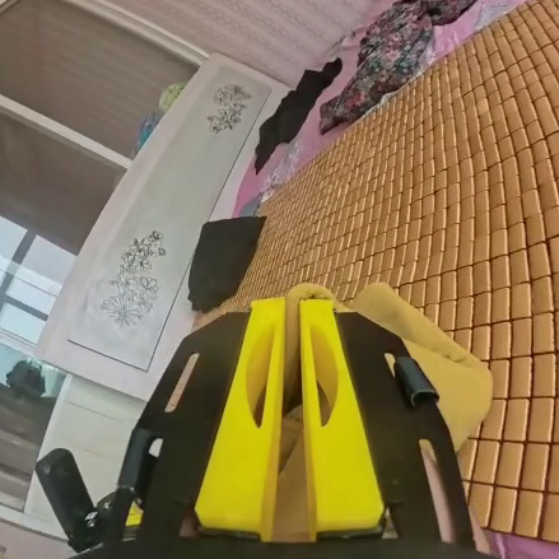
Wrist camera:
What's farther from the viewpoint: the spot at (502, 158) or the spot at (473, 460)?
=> the spot at (502, 158)
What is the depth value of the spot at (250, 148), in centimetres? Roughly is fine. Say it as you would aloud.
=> one hundred seventy-two centimetres
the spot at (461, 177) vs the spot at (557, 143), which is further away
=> the spot at (461, 177)
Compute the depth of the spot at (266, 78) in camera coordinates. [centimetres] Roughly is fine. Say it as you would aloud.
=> one hundred ninety-one centimetres
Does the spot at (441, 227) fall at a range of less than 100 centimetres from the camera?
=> yes
